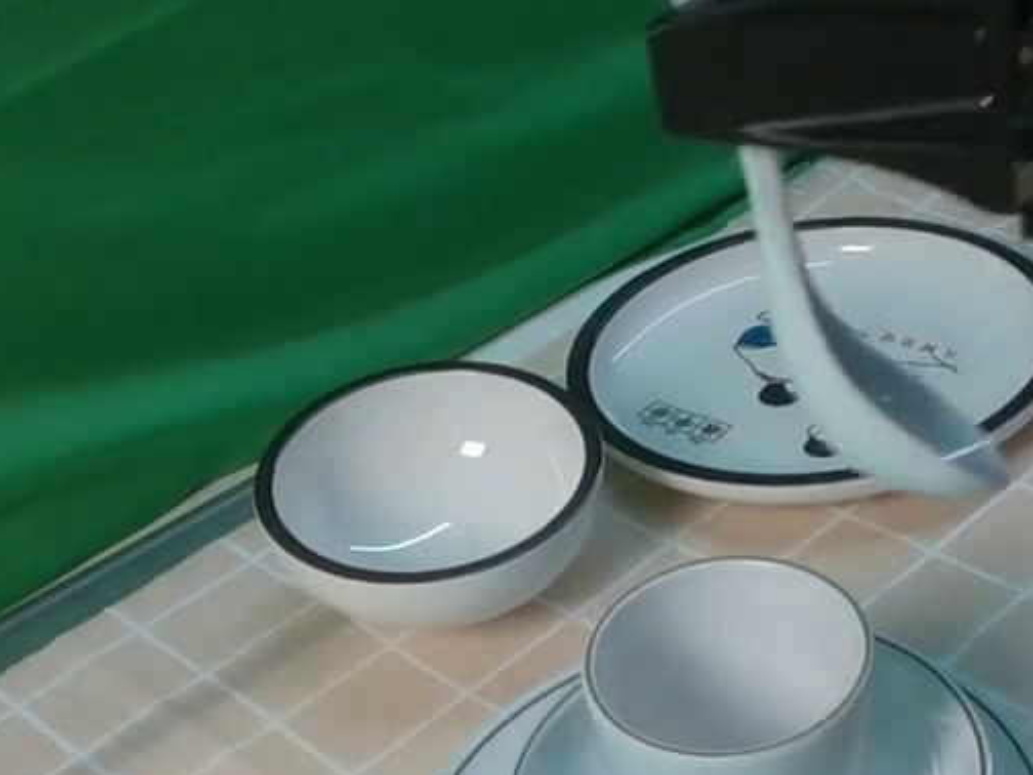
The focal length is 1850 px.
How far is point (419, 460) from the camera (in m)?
0.641
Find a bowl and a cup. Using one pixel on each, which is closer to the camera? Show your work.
Bowl: pixel (429, 472), depth ≈ 64.2 cm
Cup: pixel (730, 650), depth ≈ 49.1 cm
Depths: 49.1 < 64.2
Closer: cup
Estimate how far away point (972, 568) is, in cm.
62.0
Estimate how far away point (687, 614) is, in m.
0.491
